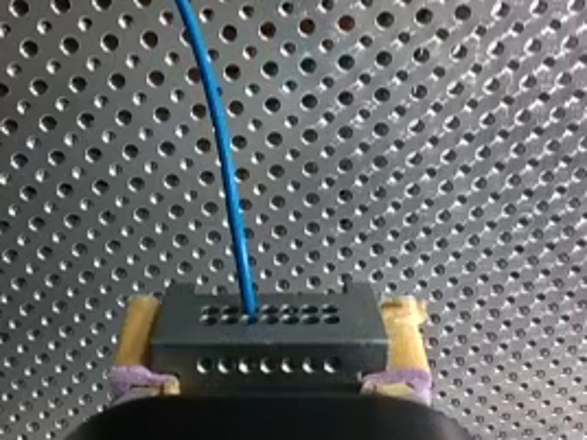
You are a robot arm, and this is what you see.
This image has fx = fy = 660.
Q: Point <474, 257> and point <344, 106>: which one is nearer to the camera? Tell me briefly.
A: Point <344, 106> is in front.
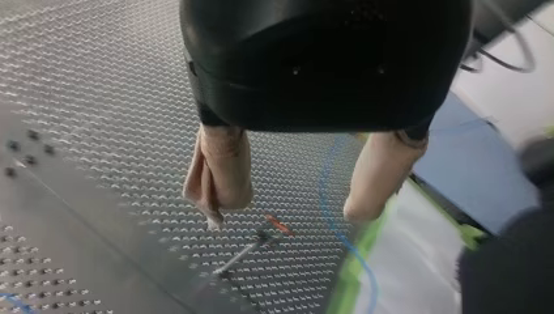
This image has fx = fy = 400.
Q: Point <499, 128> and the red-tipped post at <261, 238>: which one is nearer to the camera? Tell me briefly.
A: The red-tipped post at <261, 238> is in front.
